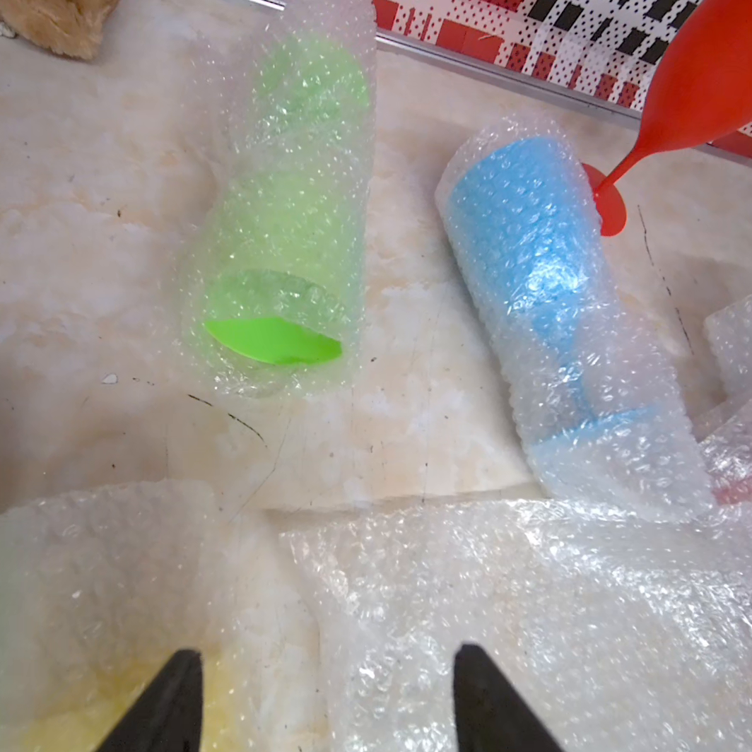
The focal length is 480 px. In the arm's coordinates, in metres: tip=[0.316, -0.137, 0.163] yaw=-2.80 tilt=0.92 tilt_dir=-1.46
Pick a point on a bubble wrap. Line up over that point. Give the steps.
Bubble wrap: pixel (598, 408)
Spot straight below the gripper: (235, 645)
Error right in the picture: about 0.184 m
Error up in the picture: about 0.111 m
Picture right, in the arm's axes = (cos(yaw), sin(yaw)) = (cos(-2.80), sin(-2.80)) = (-0.942, -0.335)
Picture up, in the arm's axes = (-sin(yaw), cos(yaw)) = (0.335, -0.942)
Move = error right * picture right + error up * picture up = 0.184 * (-0.942, -0.335) + 0.111 * (0.335, -0.942) = (-0.136, -0.166) m
Target = tip + move = (0.316, -0.137) + (-0.136, -0.166) = (0.180, -0.303) m
Length of the move = sqrt((-0.136)^2 + (-0.166)^2) = 0.215 m
Lined up before the move (within 0.02 m)? 0.215 >= 0.02, so no
